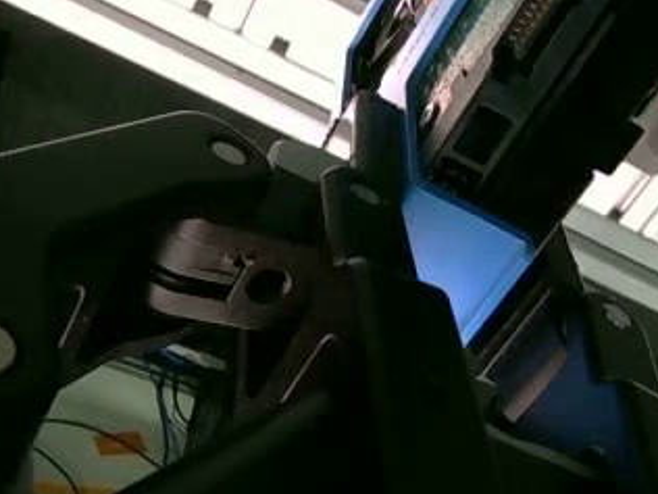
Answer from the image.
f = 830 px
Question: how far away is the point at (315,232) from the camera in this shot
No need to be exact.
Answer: From the viewpoint of this photo, the point at (315,232) is 112 millimetres away.

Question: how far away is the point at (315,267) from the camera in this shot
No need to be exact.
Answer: From the viewpoint of this photo, the point at (315,267) is 110 millimetres away.

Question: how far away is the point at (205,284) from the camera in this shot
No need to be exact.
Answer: From the viewpoint of this photo, the point at (205,284) is 110 millimetres away.

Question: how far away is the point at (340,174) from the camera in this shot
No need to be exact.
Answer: From the viewpoint of this photo, the point at (340,174) is 116 millimetres away.

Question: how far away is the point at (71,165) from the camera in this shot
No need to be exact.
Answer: From the viewpoint of this photo, the point at (71,165) is 95 millimetres away.

